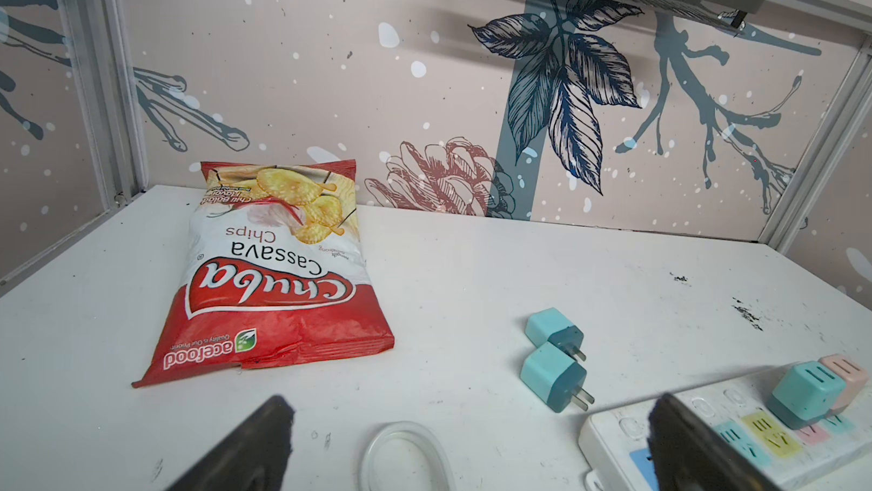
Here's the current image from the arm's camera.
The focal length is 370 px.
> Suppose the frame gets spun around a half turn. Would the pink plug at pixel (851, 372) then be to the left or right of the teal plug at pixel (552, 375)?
left
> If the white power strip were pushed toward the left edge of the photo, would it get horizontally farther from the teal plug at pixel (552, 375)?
no
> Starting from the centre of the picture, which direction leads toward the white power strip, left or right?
right
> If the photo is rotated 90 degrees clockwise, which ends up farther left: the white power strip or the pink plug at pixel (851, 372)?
the white power strip
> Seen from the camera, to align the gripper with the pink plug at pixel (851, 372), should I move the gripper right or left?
right
